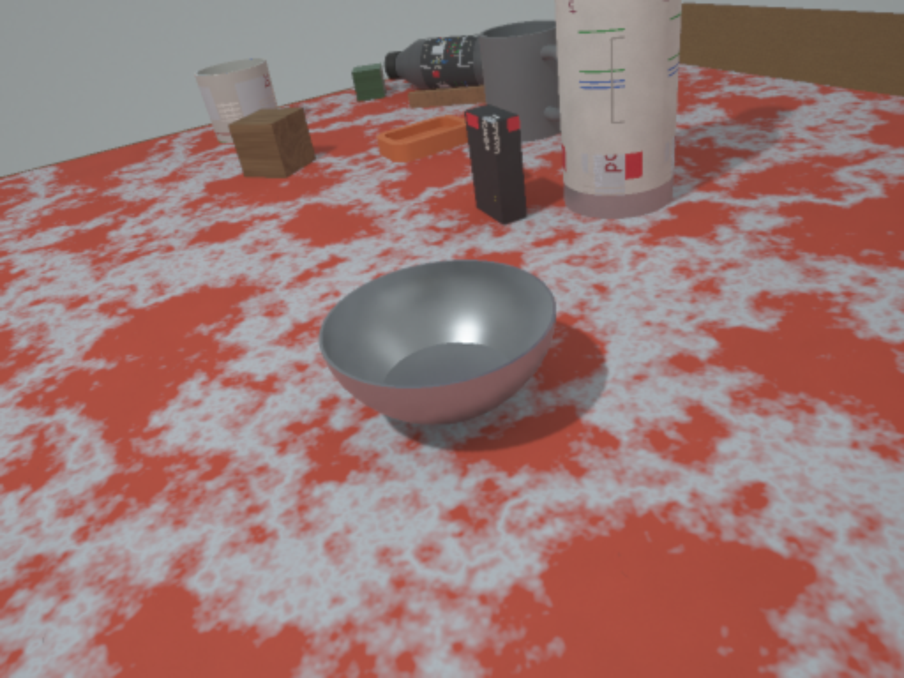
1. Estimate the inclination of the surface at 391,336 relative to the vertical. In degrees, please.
40 degrees
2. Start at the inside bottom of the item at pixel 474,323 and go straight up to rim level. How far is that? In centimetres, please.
3.1 cm
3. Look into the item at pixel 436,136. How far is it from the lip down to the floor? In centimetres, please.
0.8 cm
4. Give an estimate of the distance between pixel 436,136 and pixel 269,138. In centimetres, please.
13.6 cm
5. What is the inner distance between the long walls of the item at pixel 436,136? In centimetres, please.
3.6 cm
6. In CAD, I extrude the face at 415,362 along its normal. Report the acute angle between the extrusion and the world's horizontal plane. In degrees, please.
89 degrees
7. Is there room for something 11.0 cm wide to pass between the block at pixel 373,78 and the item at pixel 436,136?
yes
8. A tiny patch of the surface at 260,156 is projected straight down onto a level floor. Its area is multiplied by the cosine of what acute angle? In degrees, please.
90 degrees
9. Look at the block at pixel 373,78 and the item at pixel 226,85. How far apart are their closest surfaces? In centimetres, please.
9.1 cm
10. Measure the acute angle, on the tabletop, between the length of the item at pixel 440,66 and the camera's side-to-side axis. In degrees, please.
25 degrees
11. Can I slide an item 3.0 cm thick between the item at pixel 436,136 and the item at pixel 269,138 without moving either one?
yes
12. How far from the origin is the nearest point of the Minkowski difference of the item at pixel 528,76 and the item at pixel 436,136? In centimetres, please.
1.5 cm
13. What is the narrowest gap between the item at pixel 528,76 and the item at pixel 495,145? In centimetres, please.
11.1 cm
